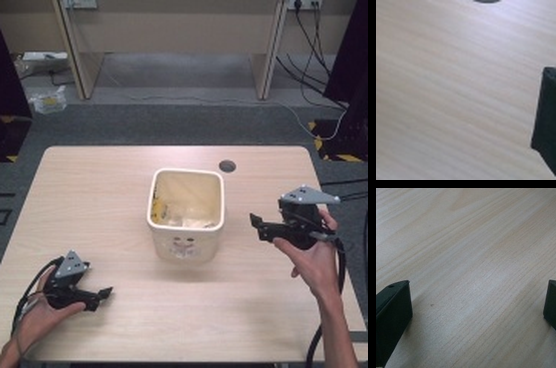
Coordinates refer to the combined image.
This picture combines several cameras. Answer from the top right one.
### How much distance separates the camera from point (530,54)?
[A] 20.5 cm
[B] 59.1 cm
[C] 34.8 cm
[C]

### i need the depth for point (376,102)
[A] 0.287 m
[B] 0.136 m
[A]

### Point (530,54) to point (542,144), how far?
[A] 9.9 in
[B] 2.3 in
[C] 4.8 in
[A]

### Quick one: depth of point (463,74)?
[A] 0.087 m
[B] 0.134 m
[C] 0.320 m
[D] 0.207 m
[C]

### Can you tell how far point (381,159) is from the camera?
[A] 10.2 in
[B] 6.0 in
[A]

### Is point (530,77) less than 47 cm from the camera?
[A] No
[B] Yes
[B]

